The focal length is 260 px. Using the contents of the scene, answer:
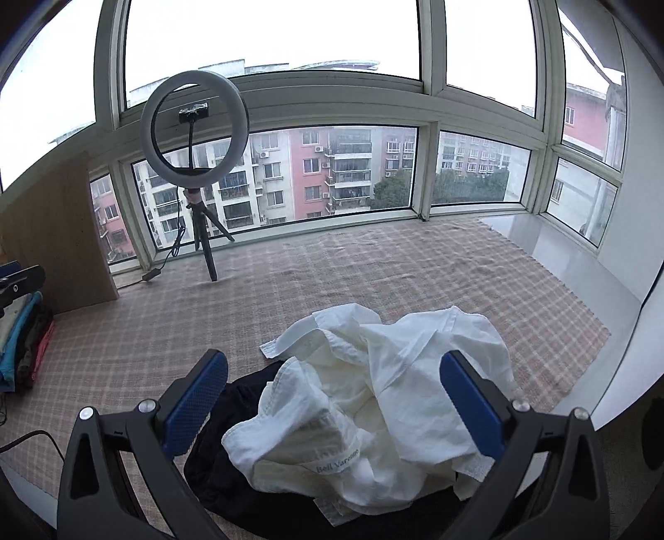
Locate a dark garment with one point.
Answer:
[210, 457]

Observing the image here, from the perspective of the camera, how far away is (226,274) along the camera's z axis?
57.8 cm

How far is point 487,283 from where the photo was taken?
0.52m

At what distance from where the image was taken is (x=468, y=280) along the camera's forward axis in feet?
1.76

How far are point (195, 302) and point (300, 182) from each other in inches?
15.94

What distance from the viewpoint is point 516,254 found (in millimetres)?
631

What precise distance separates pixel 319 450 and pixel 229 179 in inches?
24.77

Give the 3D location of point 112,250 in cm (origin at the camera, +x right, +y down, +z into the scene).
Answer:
(-66.0, -7.8, 56.4)

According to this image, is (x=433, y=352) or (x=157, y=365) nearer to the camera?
(x=433, y=352)

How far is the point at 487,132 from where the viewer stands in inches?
24.26

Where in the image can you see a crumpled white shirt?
[374, 395]

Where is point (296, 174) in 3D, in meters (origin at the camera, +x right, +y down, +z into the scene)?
(-0.088, -0.270, 0.637)

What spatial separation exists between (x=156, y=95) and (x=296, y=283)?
49.1 cm

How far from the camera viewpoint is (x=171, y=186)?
1.785 feet

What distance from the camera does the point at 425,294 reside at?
506 millimetres

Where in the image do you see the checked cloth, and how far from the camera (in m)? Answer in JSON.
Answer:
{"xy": [374, 270], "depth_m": 0.577}

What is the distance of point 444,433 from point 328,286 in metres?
0.40

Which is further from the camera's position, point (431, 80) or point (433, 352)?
point (431, 80)

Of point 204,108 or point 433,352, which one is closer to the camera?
point 433,352

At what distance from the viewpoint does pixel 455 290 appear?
514mm
